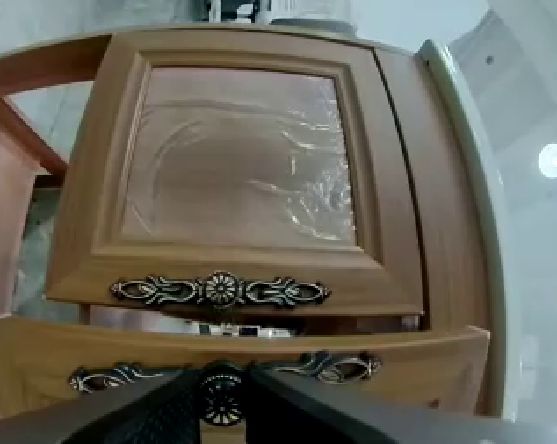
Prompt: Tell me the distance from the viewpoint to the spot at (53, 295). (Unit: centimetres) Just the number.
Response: 14

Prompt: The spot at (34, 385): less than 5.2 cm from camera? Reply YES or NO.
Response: NO

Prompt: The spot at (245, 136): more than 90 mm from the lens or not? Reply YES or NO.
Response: YES

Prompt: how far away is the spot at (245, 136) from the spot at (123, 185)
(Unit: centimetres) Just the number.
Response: 10

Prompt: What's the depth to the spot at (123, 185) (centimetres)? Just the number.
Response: 17

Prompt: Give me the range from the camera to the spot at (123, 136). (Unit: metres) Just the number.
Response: 0.19

